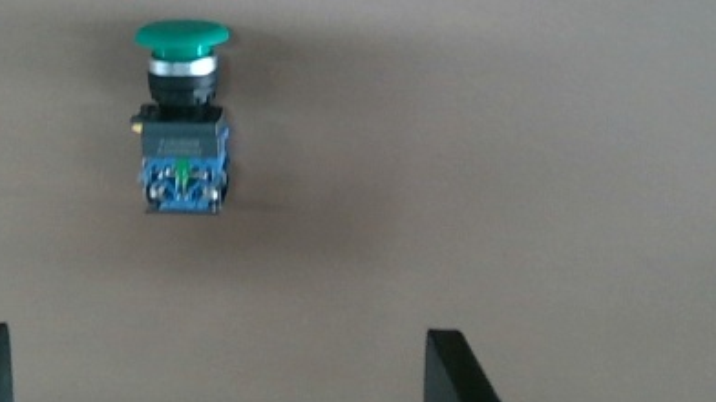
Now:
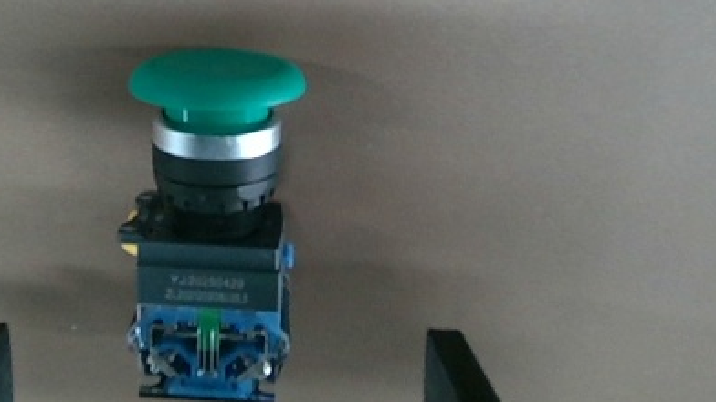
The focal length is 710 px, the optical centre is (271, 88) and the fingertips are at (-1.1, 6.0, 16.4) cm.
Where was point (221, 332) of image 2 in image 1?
[188, 172]
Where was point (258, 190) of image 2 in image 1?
[205, 93]
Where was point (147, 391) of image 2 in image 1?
[149, 211]
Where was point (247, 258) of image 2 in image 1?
[200, 129]
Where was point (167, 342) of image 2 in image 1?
[159, 180]
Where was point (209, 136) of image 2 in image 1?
[176, 62]
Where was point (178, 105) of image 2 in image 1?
[159, 46]
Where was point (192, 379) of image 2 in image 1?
[174, 201]
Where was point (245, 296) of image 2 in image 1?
[200, 150]
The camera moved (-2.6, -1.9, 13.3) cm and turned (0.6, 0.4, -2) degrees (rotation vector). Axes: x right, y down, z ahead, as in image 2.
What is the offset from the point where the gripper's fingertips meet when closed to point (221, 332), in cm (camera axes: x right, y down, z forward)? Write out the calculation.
Match in image 1: (188, 172)
Lens distortion: small
Corrected for the turn = (188, 172) rotated by (-0.6, -0.4, 2) degrees = (180, 177)
Parallax in y = 177 - 332 = -155 px
Pixels from centre = 177 - 88 = 89 px
Depth = (focal length × move down - pixels from centre × move ahead) / parallax = (710 × (-1.9) - 89 × 13.3) / (-155) = (-1349 - 1183.7) / (-155) = -2532.7 / (-155) = 16.3 cm
Right of the camera = (x - centre x) × depth / focal length = (221 - 271) × 16.3 / 710 = -1.1 cm
Down from the camera = (y - centre y) × depth / focal length = (332 - 88) × 16.3 / 710 = 5.6 cm
From the fingertips = (right, down, depth) - fingertips = (-1.1, 5.6, 16.3) - (-1.1, 6.0, 16.4) = (0.0, -0.4, -0.1) cm
Between the fingers? yes
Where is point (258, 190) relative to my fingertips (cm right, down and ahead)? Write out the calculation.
Match in image 1: (205, 93)
Lens distortion: small
Corrected for the turn = (205, 93) rotated by (-0.6, -0.4, 2) degrees = (200, 98)
Parallax in y = 98 - 190 = -92 px
Pixels from centre = 98 - 88 = 10 px
Depth = (focal length × move down - pixels from centre × move ahead) / parallax = (710 × (-1.9) - 10 × 13.3) / (-92) = (-1349 - 133) / (-92) = -1482 / (-92) = 16.1 cm
Right of the camera = (x - centre x) × depth / focal length = (258 - 271) × 16.1 / 710 = -0.3 cm
Down from the camera = (y - centre y) × depth / focal length = (190 - 88) × 16.1 / 710 = 2.3 cm
From the fingertips = (right, down, depth) - fingertips = (-0.3, 2.3, 16.1) - (-1.1, 6.0, 16.4) = (0.8, -3.7, -0.3) cm
Between the fingers? no
